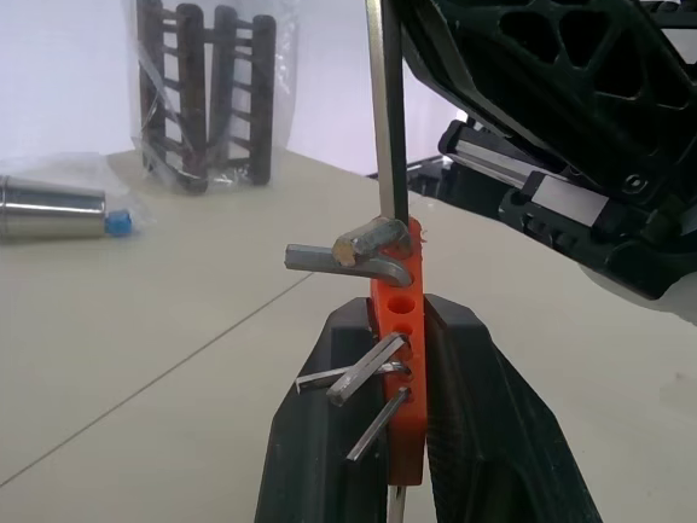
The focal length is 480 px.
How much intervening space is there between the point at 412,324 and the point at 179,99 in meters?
0.570

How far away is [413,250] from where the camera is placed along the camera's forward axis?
79 mm

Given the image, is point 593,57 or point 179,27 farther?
point 179,27

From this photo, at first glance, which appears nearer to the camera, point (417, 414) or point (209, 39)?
point (417, 414)

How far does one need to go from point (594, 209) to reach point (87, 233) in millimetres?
479

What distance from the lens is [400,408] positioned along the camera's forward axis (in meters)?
0.071

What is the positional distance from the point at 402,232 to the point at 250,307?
14.08 inches

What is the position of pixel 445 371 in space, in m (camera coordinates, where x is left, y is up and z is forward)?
(-0.014, -0.016, 0.070)

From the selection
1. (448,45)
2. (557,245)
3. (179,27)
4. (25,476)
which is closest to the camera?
(448,45)

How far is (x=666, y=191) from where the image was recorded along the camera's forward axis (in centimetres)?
8.9

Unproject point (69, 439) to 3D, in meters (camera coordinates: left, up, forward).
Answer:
(0.164, -0.104, 0.275)

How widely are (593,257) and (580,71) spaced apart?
40 mm

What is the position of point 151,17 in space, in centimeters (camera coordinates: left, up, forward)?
(22.0, 27.3, 53.6)

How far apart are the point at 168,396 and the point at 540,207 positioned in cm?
28.4

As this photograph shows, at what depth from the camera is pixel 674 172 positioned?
0.088 metres

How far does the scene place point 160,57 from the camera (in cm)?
55.1

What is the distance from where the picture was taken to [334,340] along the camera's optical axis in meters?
0.075

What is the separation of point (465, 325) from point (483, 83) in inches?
1.45

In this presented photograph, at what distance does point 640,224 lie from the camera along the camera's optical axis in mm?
92

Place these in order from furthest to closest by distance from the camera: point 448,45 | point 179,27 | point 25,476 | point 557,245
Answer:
point 179,27 > point 25,476 > point 557,245 > point 448,45

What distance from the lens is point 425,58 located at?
70 millimetres

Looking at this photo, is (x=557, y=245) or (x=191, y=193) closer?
(x=557, y=245)

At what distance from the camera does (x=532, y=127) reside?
7.5cm
